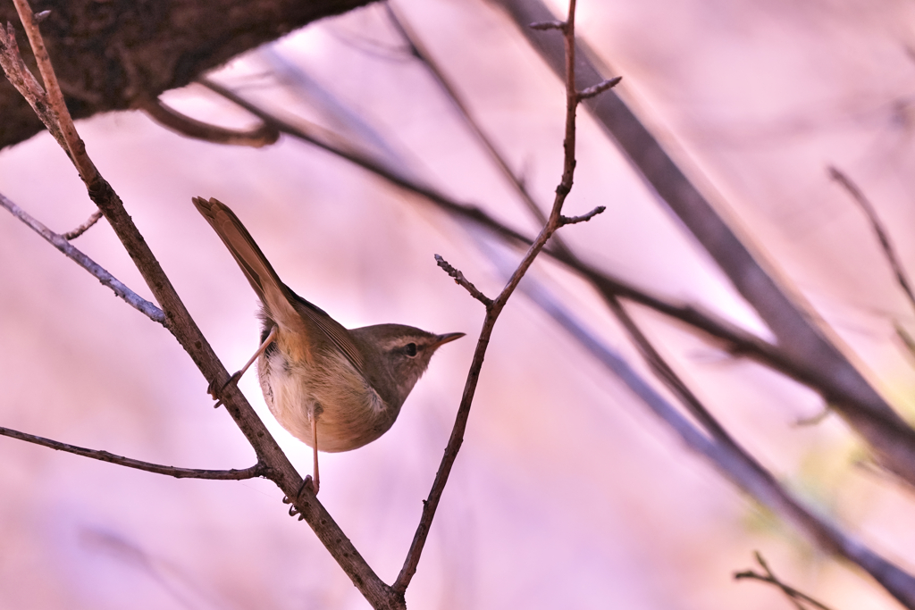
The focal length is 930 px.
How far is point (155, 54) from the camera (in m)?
0.36
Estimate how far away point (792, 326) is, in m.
0.34
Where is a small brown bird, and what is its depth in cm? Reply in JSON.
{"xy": [323, 356], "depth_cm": 35.7}
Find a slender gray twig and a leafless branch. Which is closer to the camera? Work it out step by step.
Slender gray twig: pixel (463, 281), depth ≈ 26.4 cm
Leafless branch: pixel (579, 266), depth ≈ 32.3 cm
Compare the depths: 26.4 < 32.3
Closer: slender gray twig
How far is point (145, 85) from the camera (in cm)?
36.7
